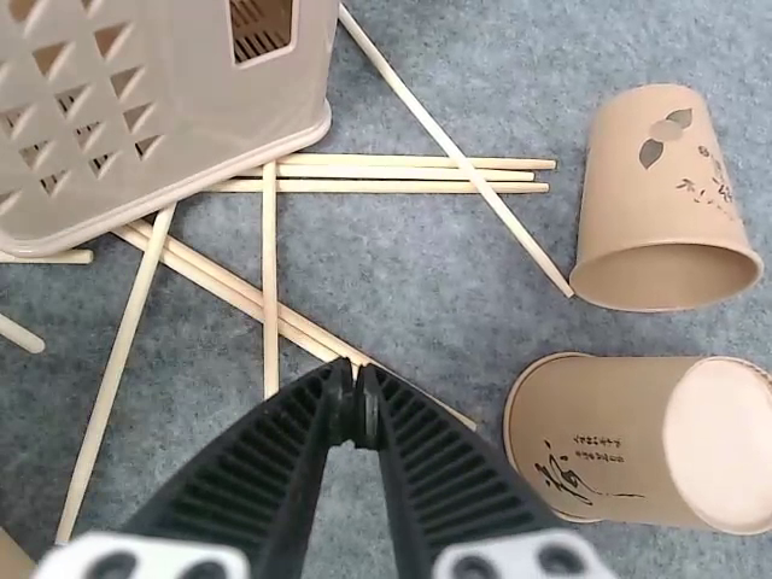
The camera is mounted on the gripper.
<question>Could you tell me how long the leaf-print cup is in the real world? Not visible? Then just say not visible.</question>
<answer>10.4 centimetres</answer>
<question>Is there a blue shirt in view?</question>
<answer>no</answer>
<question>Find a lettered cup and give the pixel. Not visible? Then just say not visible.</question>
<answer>(633, 440)</answer>
